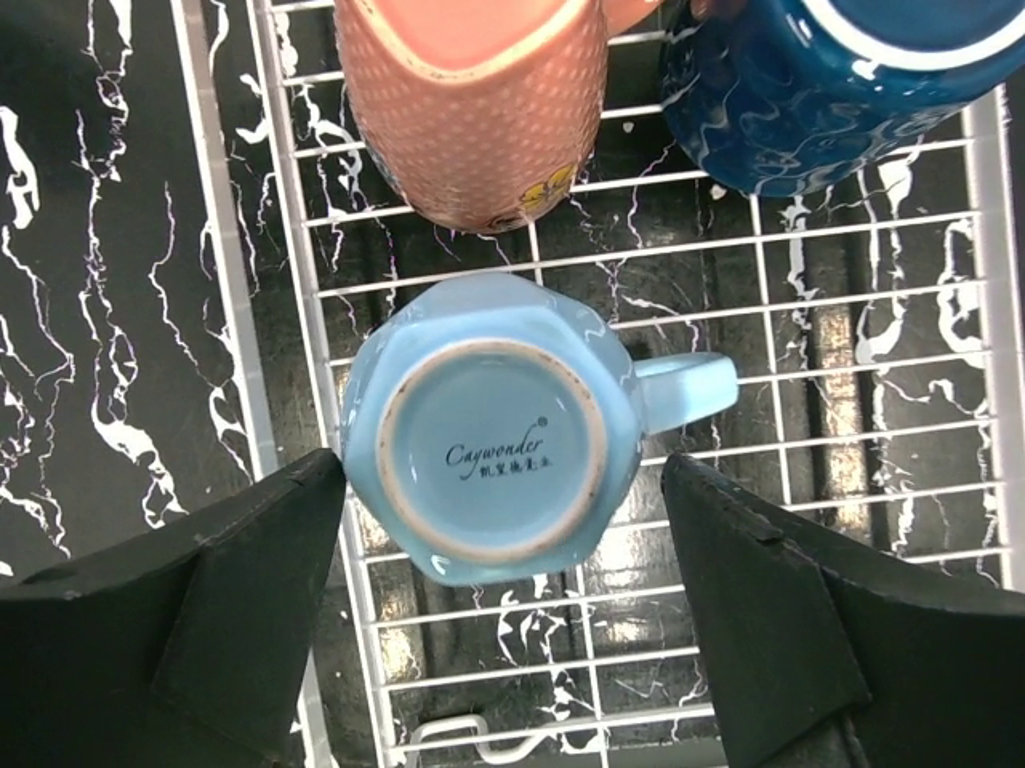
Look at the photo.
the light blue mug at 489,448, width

~6.4 cm

